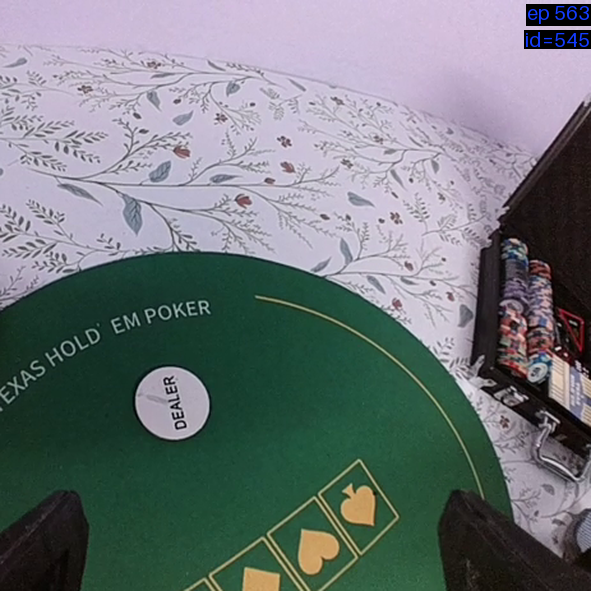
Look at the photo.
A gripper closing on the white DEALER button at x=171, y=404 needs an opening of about 48 mm.
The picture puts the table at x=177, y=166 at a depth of 363 mm.
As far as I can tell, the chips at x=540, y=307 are 403 mm from the camera.
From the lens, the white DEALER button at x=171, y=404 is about 261 mm away.
